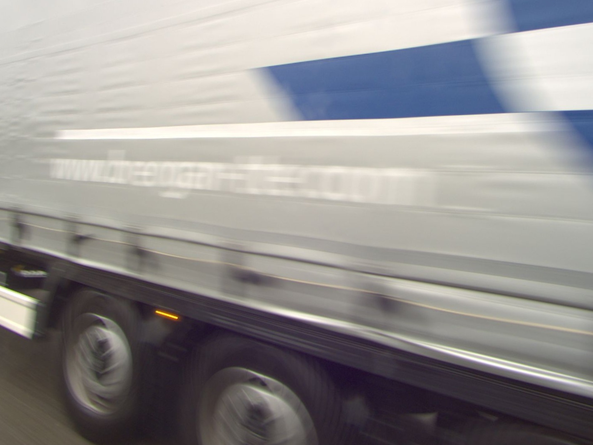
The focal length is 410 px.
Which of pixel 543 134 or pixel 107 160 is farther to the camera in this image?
pixel 107 160

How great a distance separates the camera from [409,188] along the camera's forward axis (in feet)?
5.14

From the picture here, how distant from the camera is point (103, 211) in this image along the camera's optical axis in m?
2.55

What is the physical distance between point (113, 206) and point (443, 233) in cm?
190

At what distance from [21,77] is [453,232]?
3421 millimetres

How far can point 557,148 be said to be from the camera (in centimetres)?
127

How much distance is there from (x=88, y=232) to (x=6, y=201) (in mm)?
1252

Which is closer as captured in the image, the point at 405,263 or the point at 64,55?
the point at 405,263

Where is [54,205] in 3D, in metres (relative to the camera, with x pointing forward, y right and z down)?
(2.85, -1.66, -0.11)

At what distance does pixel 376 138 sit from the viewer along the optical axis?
1.68 meters

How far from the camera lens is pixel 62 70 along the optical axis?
288 cm

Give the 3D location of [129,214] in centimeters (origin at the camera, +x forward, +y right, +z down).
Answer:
(242, -97, -4)

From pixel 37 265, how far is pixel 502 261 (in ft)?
8.65

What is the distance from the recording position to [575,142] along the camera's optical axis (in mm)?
1339

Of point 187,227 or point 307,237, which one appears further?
point 187,227

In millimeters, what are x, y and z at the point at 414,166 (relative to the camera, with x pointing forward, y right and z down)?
(1576, 452, -206)

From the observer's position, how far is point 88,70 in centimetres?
277

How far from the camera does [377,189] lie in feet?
5.39

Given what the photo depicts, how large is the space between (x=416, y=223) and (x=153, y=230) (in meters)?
1.41

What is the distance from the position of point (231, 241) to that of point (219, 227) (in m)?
0.09

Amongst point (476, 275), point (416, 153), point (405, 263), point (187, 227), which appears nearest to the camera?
point (476, 275)

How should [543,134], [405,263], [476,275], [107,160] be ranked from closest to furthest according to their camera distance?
[543,134]
[476,275]
[405,263]
[107,160]

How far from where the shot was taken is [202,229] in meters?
2.01
